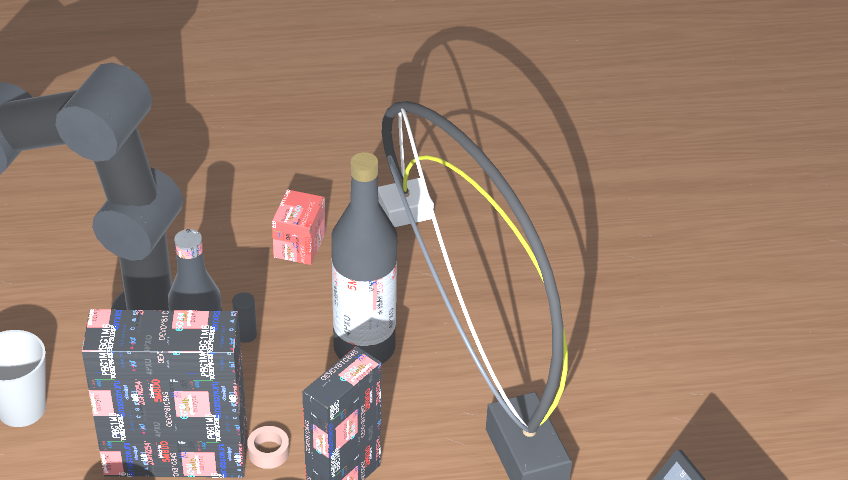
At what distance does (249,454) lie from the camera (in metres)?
1.90

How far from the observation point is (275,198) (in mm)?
2220

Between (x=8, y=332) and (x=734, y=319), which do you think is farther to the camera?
(x=734, y=319)

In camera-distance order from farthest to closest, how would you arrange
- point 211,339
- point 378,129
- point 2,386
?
point 378,129 → point 2,386 → point 211,339

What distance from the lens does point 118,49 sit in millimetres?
2442

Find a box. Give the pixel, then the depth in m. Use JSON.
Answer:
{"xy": [167, 392], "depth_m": 1.781}

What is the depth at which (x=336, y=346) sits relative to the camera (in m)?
2.01

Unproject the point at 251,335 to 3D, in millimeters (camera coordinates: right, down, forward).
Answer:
(-211, 117, 2027)

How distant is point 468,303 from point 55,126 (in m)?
0.57

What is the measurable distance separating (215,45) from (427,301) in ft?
1.98

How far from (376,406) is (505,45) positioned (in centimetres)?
82.3

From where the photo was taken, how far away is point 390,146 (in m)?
2.12

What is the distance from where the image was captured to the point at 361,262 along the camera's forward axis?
1.88 meters

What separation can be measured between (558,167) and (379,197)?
262 millimetres

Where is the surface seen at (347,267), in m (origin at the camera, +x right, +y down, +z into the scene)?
(-0.087, 0.031, 1.895)

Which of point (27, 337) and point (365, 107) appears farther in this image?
point (365, 107)

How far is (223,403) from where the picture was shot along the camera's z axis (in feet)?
5.89

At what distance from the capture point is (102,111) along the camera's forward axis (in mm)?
1770
